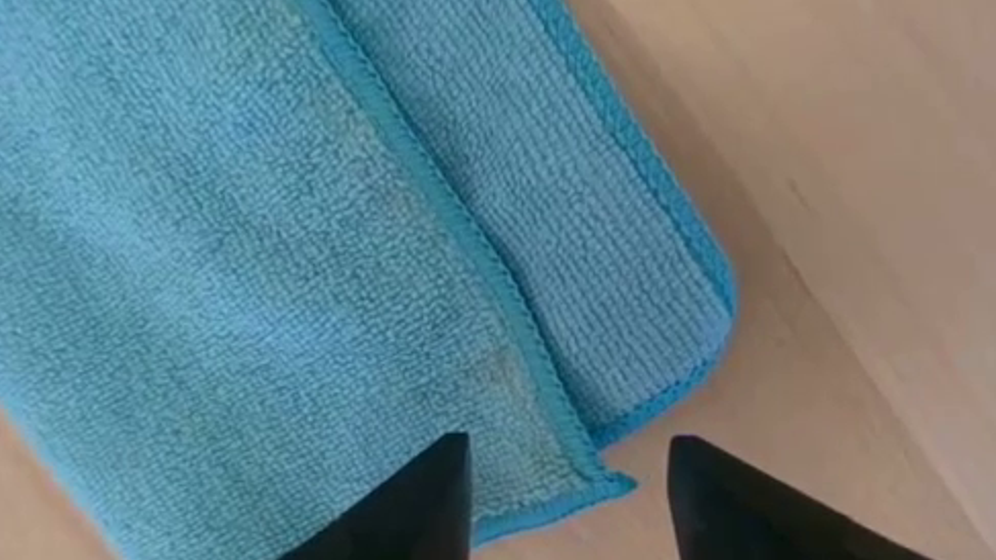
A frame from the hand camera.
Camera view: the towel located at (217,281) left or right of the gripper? Left.
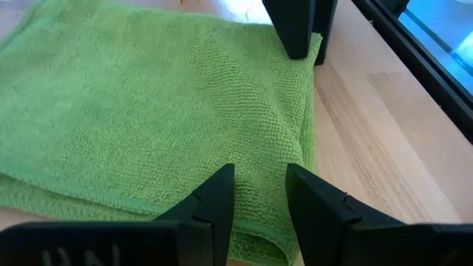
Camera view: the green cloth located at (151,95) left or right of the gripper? Left.
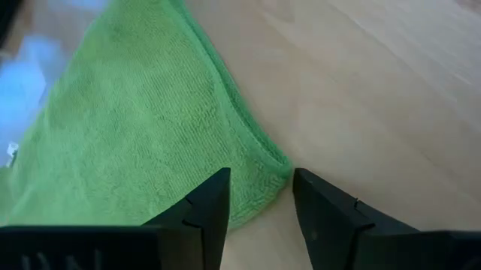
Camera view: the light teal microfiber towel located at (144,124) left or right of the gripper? Left.
